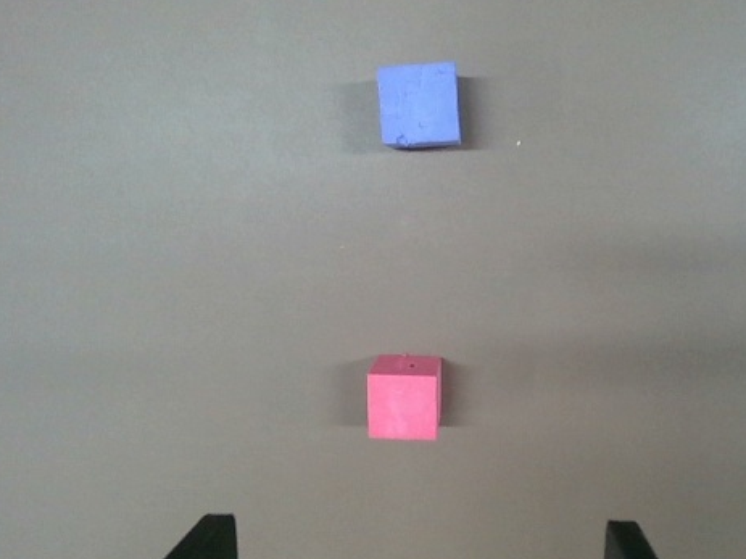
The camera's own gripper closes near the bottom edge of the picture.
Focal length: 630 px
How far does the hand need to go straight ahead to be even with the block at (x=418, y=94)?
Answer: Approx. 0.340 m.
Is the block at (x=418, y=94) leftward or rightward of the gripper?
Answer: Left.
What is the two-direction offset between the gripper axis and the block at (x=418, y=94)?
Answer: 0.024 m left and 0.208 m up.
